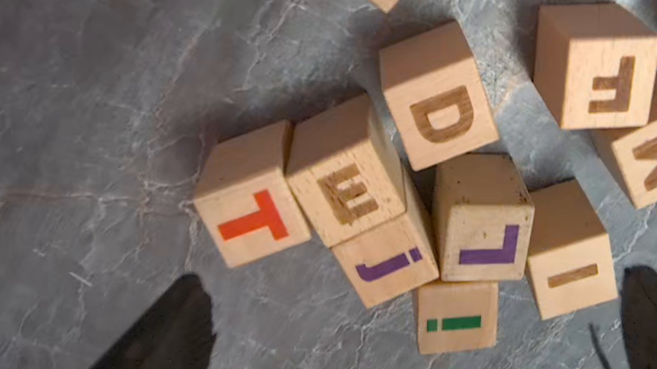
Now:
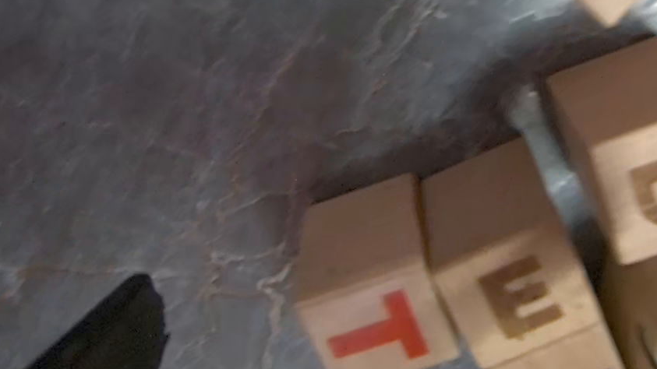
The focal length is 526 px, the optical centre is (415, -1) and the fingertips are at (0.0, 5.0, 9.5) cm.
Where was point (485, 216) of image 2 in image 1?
[327, 141]
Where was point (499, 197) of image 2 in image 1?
[338, 130]
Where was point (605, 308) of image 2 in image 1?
[427, 212]
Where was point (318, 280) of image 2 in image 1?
[210, 185]
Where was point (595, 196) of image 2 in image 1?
[397, 127]
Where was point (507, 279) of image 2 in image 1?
[337, 181]
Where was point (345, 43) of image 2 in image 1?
[235, 27]
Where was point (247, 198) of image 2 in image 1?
[169, 140]
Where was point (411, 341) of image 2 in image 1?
[276, 226]
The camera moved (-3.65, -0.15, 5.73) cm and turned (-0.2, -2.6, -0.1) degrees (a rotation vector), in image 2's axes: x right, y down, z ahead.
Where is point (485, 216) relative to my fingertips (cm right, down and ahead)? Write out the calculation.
Same point in image 1: (327, 141)
Lens distortion: small
Without the rotation = (327, 141) rotated by (0.2, 2.6, 0.1) degrees = (351, 138)
Shift in x = 351 - 485 = -134 px
Pixels from centre = 351 - 415 = -64 px
Depth = (focal length * move right - pixels from centre * move ahead) / shift = (526 * (-3.65) - (-64) * 5.73) / (-134) = (-1919.9 - (-366.72)) / (-134) = -1553.18 / (-134) = 11.6 cm
Right of the camera: about 1.5 cm
Down from the camera: about 4.5 cm
Offset = (right, down, depth) - fingertips = (1.5, 4.5, 11.6) - (0.0, 5.0, 9.5) = (1.5, -0.5, 2.1) cm
If I closed now, would that point be between the fingertips? no
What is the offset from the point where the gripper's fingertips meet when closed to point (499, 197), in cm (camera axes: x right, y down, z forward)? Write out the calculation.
Same point in image 1: (338, 130)
Lens distortion: small
Without the rotation = (338, 130) rotated by (0.2, 2.6, 0.1) degrees = (362, 127)
Shift in x = 362 - 499 = -137 px
Pixels from centre = 362 - 415 = -53 px
Depth = (focal length * move right - pixels from centre * move ahead) / shift = (526 * (-3.65) - (-53) * 5.73) / (-137) = (-1919.9 - (-303.69)) / (-137) = -1616.21 / (-137) = 11.8 cm
Right of the camera: about 1.9 cm
Down from the camera: about 4.2 cm
Offset = (right, down, depth) - fingertips = (1.9, 4.2, 11.8) - (0.0, 5.0, 9.5) = (1.9, -0.8, 2.3) cm
If I closed now, would that point be between the fingertips? no
